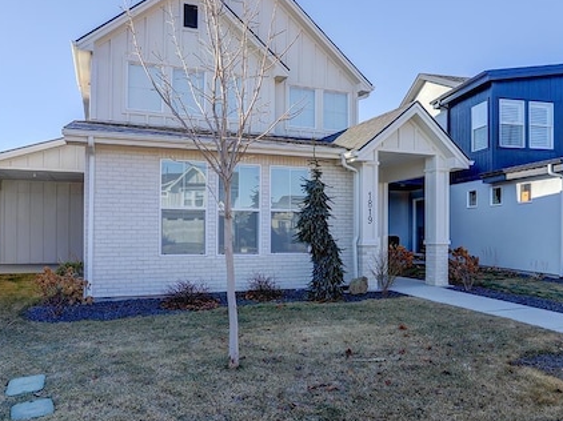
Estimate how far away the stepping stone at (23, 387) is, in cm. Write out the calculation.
Edge pixels: (5, 388), (45, 382)
Actual span ≈ 38.8 cm
Span in pixels = √((45 − 5)² + (388 − 382)²) = 40 px
Focal length ≈ 480 px
Depth = focal length × actual span ÷ span in pixels = 480 × 38.8 ÷ 40 = 465.6 cm
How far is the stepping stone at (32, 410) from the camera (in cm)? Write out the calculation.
Edge pixels: (10, 414), (53, 404)
Actual span ≈ 38.2 cm
Span in pixels = √((53 − 10)² + (414 − 404)²) = 44 px
Depth = focal length × actual span ÷ span in pixels = 480 × 38.2 ÷ 44 = 416.7 cm
